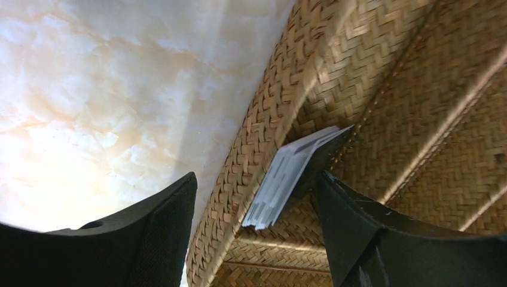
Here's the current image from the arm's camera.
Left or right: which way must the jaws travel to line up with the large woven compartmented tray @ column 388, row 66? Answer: right
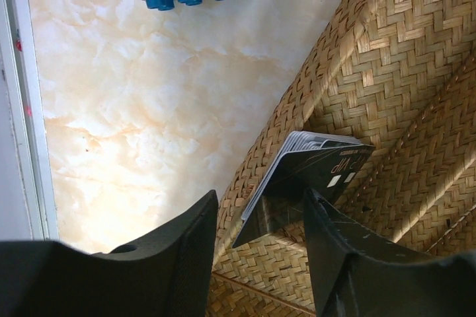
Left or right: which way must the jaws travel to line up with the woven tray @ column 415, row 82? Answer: right
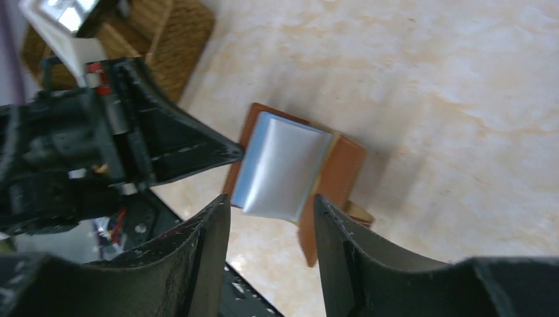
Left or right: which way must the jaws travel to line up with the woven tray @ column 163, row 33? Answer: left
